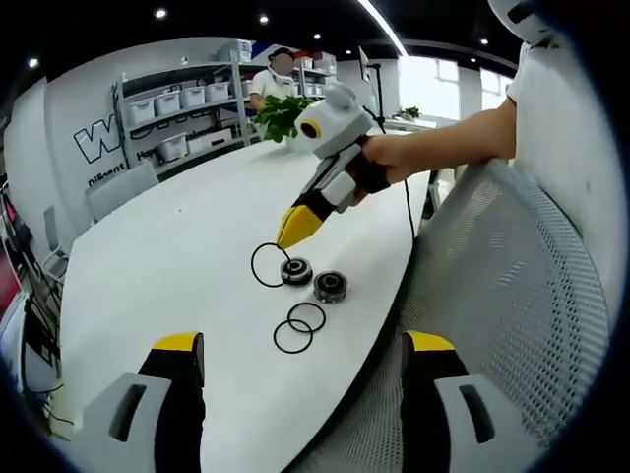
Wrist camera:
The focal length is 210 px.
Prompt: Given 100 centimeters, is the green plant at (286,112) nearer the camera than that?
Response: yes

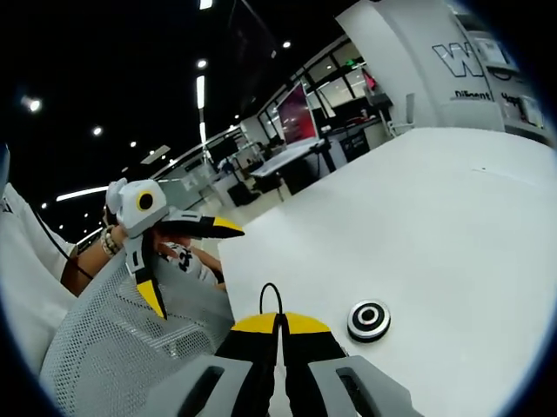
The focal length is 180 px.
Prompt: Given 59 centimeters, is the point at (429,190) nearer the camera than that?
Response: yes

